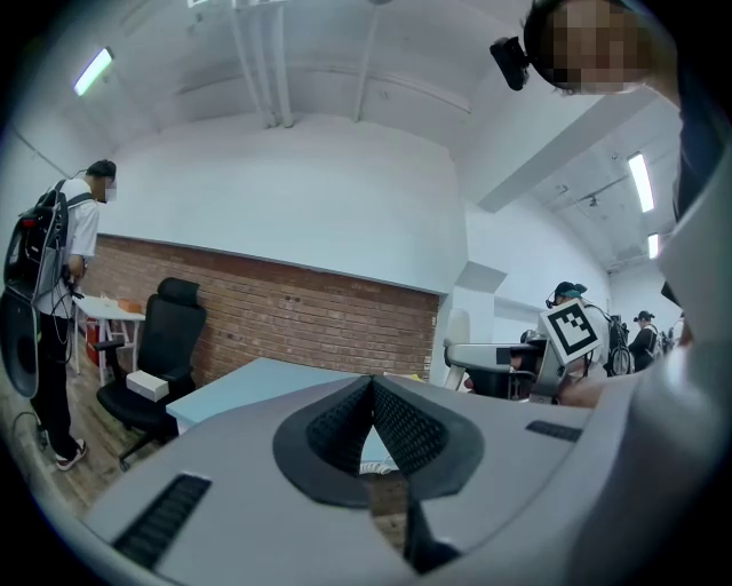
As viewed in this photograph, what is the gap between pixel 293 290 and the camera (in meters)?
1.17

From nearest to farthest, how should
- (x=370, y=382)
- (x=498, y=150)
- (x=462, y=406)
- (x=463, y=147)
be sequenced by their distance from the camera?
(x=462, y=406) < (x=370, y=382) < (x=498, y=150) < (x=463, y=147)

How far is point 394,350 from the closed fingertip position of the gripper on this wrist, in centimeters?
120.0

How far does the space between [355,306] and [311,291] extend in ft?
1.08

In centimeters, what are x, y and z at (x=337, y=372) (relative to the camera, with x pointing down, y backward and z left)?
(55.5, -110.3, 21.0)

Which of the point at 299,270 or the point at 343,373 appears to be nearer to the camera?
the point at 343,373

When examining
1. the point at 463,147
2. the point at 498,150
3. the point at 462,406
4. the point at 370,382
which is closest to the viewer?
the point at 462,406

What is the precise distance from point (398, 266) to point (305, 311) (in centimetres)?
72.2

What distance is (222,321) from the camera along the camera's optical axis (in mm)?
1035

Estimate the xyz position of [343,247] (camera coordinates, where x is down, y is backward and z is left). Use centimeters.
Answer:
(-29.3, -114.1, 17.0)

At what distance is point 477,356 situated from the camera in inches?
7.19

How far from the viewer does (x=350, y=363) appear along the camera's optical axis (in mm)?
1161

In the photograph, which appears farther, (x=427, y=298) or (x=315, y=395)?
(x=427, y=298)

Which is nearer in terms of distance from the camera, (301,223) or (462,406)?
(462,406)

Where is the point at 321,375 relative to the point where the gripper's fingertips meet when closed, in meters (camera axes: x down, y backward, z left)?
(0.470, -0.871, 0.296)

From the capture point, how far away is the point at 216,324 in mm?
1021

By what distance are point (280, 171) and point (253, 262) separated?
2.534ft

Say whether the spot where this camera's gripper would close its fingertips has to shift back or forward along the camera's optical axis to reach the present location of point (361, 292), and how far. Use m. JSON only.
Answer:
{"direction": "forward", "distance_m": 1.147}

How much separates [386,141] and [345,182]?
2.432ft

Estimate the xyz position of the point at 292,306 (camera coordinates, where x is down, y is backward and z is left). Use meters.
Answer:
(0.106, -1.152, 0.537)

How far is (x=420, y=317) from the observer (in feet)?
4.29

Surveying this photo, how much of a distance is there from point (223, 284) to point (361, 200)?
1.23 m

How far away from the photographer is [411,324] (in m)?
1.29

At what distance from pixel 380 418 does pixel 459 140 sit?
2393 millimetres

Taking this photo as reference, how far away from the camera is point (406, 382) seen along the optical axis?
97 millimetres

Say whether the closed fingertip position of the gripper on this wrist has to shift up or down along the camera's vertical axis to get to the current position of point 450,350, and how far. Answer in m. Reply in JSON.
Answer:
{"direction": "down", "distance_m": 0.025}

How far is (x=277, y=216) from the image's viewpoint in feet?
3.57
